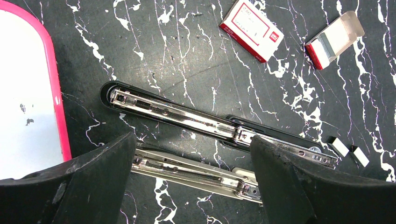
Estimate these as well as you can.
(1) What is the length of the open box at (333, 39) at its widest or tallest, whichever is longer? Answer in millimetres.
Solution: approx. 80 mm
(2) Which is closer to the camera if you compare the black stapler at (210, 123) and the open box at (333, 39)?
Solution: the black stapler
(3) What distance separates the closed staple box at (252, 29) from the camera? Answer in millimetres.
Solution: approx. 225 mm
